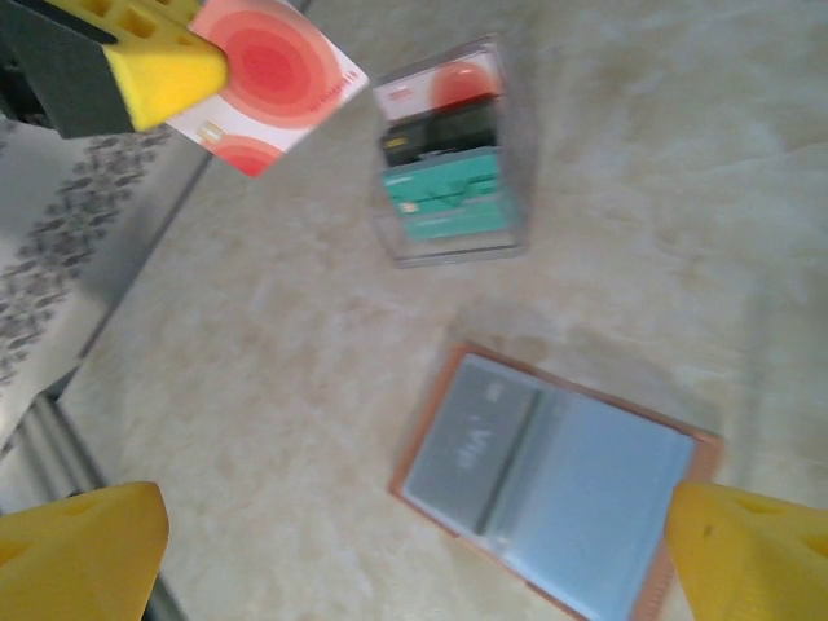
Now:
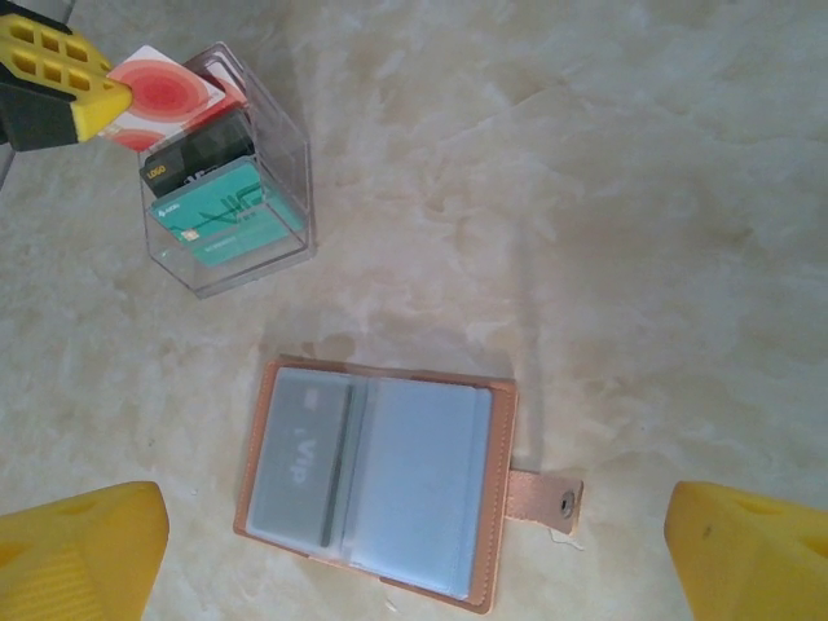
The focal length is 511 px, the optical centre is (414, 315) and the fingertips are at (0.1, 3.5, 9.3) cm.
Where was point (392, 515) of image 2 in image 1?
[557, 528]
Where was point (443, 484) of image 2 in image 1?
[622, 516]
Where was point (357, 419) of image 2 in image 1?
[539, 425]
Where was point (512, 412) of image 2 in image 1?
[713, 468]
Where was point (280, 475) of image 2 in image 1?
[445, 453]
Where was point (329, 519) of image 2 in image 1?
[488, 510]
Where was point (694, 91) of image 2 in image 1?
out of view
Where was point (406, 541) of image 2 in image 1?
[567, 558]
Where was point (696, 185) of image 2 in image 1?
out of view
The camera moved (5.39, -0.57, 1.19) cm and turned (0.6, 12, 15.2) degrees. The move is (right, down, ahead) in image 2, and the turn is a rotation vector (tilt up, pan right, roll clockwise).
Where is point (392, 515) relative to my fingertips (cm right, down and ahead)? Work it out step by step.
In image 1: (557, 528)
Lens distortion: small
Corrected for the turn = (557, 528) rotated by (-0.6, -12, -15.2) degrees = (497, 495)
Parallax in x = 497 - 392 = 105 px
Pixels from centre = 497 - 414 = 83 px
Depth = (focal length * move right - pixels from centre * move ahead) / parallax = (511 * 5.39 - 83 * 1.19) / 105 = (2754.29 - 98.77) / 105 = 2655.52 / 105 = 25.3 cm
Right of the camera = (x - centre x) * depth / focal length = (392 - 414) * 25.3 / 511 = -1.1 cm
Down from the camera = (y - centre y) * depth / focal length = (515 - 315) * 25.3 / 511 = 9.9 cm
Offset = (right, down, depth) - fingertips = (-1.1, 9.9, 25.3) - (0.1, 3.5, 9.3) = (-1.2, 6.4, 16.0) cm
Between the fingers? no
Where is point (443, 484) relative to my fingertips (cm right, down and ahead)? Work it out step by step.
In image 1: (622, 516)
Lens distortion: small
Corrected for the turn = (622, 516) rotated by (-0.6, -12, -15.2) degrees = (549, 464)
Parallax in x = 549 - 443 = 106 px
Pixels from centre = 549 - 414 = 135 px
Depth = (focal length * move right - pixels from centre * move ahead) / parallax = (511 * 5.39 - 135 * 1.19) / 106 = (2754.29 - 160.65) / 106 = 2593.64 / 106 = 24.5 cm
Right of the camera = (x - centre x) * depth / focal length = (443 - 414) * 24.5 / 511 = 1.4 cm
Down from the camera = (y - centre y) * depth / focal length = (484 - 315) * 24.5 / 511 = 8.1 cm
Offset = (right, down, depth) - fingertips = (1.4, 8.1, 24.5) - (0.1, 3.5, 9.3) = (1.3, 4.6, 15.2) cm
Between the fingers? no
